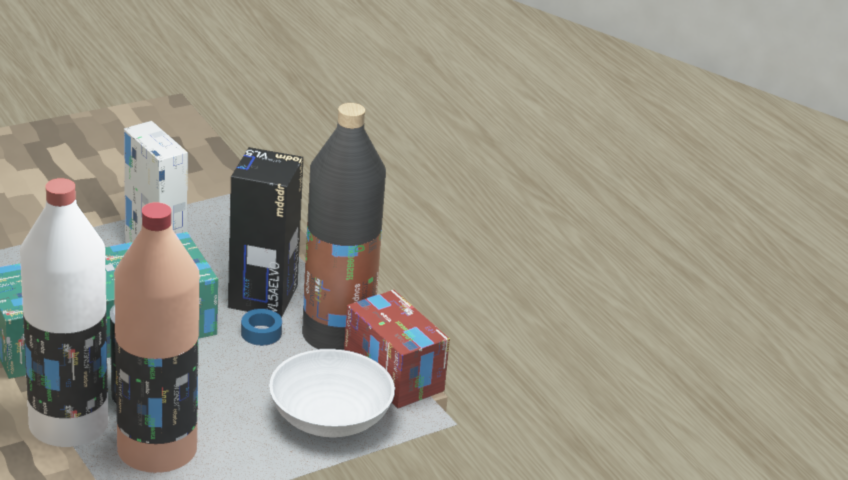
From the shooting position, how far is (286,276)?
7.539 ft

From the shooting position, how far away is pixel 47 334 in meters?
2.000

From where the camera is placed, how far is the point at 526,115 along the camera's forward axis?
471.6 centimetres

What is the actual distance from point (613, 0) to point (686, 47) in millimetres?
240

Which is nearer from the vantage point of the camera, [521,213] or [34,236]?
[34,236]

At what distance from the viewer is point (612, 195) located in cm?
442.3

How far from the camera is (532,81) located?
191.72 inches

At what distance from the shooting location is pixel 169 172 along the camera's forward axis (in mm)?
2282

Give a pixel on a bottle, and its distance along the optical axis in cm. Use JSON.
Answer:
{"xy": [342, 229], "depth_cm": 216.7}

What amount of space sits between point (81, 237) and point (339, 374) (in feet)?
1.260

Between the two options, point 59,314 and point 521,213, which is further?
point 521,213

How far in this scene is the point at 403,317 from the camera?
2202mm

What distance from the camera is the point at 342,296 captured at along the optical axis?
7.276 ft

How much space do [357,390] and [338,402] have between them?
27 mm

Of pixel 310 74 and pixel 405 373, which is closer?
pixel 405 373

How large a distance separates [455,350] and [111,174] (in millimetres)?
1420

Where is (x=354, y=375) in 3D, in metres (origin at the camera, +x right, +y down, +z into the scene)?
(-0.081, 0.158, 2.196)

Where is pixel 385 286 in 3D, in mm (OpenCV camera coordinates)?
(-82, 100, 4037)
